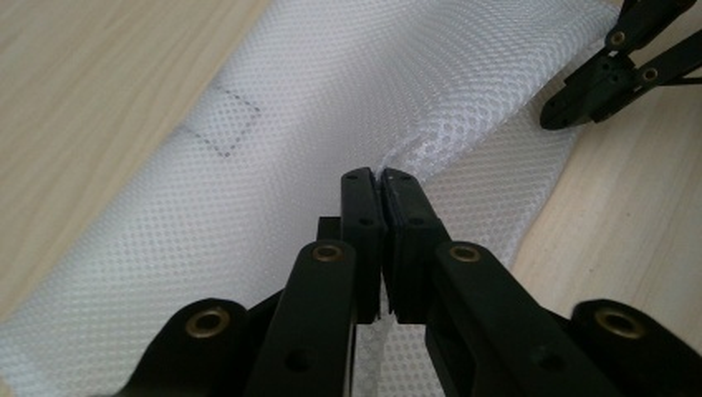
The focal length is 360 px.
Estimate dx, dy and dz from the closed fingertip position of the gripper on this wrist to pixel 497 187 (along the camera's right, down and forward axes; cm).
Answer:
(6.3, -0.7, 6.7)

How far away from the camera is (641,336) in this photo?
54mm

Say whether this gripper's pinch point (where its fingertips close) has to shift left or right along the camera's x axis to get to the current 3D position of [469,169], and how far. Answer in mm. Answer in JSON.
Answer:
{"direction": "right", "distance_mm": 49}

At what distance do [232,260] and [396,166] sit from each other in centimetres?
9.1

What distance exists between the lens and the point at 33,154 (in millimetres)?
217

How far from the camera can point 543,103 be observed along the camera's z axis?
193 mm

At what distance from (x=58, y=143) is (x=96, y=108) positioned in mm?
30

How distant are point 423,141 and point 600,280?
122 mm

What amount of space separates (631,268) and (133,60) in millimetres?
308

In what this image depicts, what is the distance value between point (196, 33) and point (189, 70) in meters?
0.028

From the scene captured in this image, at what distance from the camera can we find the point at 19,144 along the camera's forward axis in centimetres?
22.0

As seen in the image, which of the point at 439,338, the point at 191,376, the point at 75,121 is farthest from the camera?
the point at 75,121

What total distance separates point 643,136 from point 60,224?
0.323 m

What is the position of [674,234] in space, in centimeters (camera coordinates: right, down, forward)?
(15.7, 1.7, 17.3)

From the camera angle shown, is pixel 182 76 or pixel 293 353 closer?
pixel 293 353

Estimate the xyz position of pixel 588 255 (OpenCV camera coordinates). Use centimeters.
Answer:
(11.5, 2.8, 17.3)

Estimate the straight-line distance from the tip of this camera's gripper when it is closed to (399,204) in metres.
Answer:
0.024

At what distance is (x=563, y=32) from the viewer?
13.9 cm

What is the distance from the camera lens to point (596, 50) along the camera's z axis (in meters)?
0.189

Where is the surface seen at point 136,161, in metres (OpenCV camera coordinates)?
(-0.126, -0.022, 0.210)

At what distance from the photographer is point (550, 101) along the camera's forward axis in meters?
0.178

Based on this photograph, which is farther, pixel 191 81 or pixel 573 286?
pixel 191 81

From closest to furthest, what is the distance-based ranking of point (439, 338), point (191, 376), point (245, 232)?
point (191, 376) < point (439, 338) < point (245, 232)

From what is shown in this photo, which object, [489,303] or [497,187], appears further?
[497,187]

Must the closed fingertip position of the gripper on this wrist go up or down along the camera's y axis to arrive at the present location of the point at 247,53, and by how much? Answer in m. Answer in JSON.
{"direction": "up", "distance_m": 0.078}

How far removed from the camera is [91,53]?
236mm

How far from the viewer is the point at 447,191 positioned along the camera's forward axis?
0.575 feet
